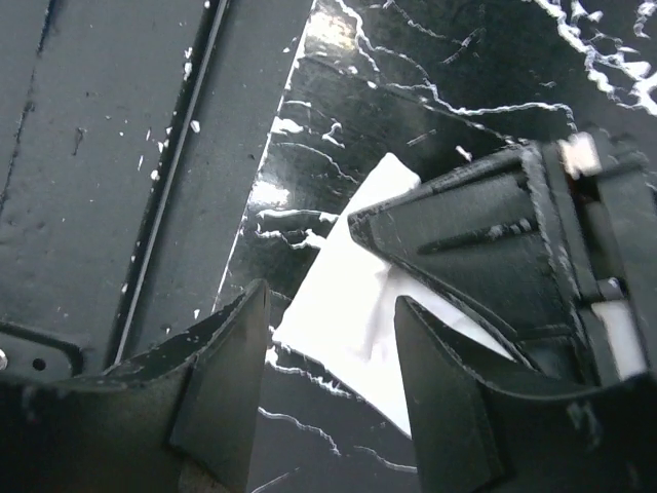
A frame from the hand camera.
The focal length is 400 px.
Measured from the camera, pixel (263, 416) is 0.211 metres away.
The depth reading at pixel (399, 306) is 0.136 metres.
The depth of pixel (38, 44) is 0.171 metres.
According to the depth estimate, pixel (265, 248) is 0.196 metres from the camera.
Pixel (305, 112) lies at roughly 0.187 metres from the camera.
